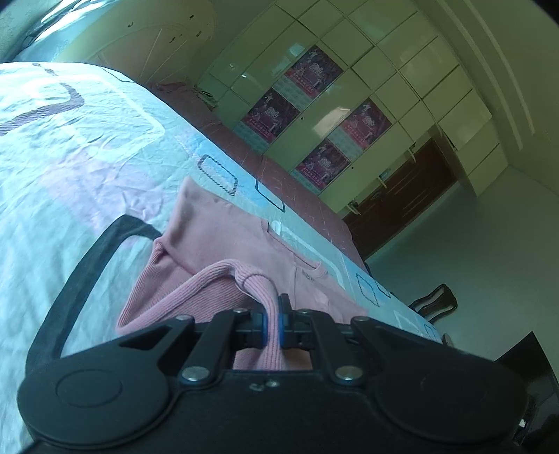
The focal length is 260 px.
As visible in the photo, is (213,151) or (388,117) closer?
(213,151)

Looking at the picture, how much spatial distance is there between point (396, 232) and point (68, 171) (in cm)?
394.0

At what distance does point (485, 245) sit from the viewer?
90.91 inches

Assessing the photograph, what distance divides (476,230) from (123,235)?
3509 mm

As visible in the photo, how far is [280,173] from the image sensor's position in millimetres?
1907

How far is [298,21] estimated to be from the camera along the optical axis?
5.898 ft

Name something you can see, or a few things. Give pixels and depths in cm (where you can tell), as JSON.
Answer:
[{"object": "pale quilt", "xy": [70, 167], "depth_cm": 23.9}, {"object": "reddish-brown coverlet", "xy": [279, 174]}, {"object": "small pink knitted sweater", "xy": [223, 223], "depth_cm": 42.9}]

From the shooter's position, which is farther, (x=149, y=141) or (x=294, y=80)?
(x=294, y=80)

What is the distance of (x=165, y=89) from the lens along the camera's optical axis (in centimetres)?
134.3

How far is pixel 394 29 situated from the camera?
175.3cm

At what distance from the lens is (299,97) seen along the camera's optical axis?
2.243 meters

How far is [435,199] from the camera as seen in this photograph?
3.277m

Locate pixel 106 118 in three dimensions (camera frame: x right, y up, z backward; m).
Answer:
(-0.294, 0.206, -0.351)

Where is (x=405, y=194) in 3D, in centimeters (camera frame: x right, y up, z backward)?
(181.6, 57.6, -325.3)

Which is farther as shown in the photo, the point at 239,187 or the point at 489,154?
the point at 489,154

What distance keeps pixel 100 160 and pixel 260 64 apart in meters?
2.327

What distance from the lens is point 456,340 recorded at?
2.044 m

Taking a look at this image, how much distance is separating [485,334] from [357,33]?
318.9 centimetres
